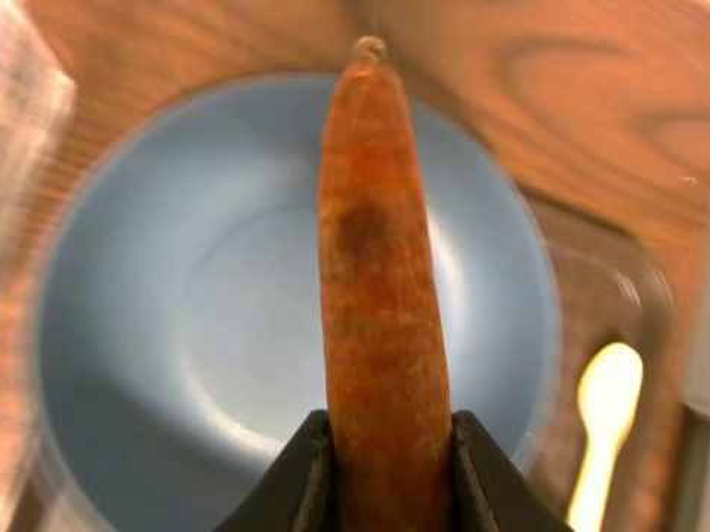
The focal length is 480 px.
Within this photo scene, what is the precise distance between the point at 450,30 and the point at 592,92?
0.317 feet

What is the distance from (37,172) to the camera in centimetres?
19.8

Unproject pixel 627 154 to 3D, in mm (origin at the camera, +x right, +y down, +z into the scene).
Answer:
(168, -69, 283)

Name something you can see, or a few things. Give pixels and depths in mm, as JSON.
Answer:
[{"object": "blue plate", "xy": [206, 312], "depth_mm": 216}, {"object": "tapered carrot stick", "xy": [382, 281], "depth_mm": 86}]

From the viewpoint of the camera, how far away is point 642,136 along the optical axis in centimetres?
28.7

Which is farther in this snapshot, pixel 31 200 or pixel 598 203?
pixel 598 203

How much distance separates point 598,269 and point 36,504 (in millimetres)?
298

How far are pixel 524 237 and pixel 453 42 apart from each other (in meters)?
0.121

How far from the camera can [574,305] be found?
26.9 cm

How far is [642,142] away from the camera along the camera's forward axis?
0.287m

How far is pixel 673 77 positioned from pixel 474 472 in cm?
33.2

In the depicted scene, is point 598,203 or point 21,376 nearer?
point 21,376

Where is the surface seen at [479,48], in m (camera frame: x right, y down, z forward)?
(0.069, -0.120, 0.260)

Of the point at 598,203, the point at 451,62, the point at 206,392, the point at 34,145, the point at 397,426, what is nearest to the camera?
the point at 397,426

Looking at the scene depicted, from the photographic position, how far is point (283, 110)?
0.198m

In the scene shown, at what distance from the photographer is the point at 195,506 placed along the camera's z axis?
0.197 meters

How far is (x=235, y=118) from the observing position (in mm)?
193

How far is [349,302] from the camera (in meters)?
0.087
